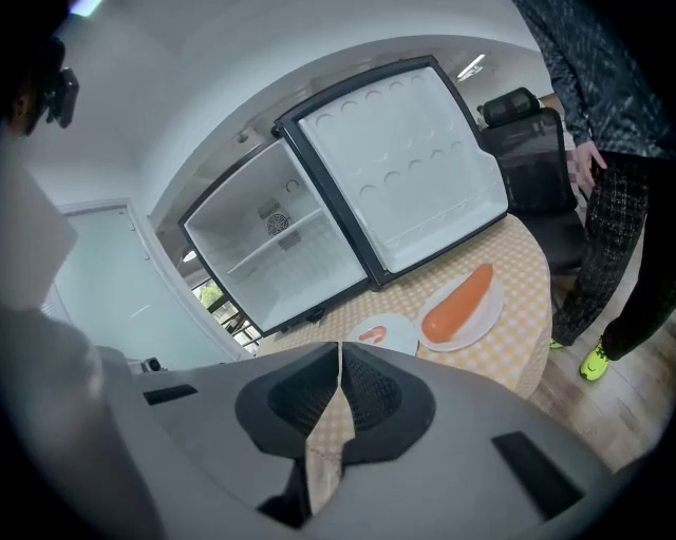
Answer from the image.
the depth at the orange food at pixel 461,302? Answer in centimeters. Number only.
20.4
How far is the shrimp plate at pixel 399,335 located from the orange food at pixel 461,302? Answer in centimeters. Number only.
11.8
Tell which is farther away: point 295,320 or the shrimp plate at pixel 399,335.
point 295,320
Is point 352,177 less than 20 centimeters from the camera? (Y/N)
N
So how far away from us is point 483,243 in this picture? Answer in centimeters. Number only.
31.1
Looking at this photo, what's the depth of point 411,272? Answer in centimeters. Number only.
40.5
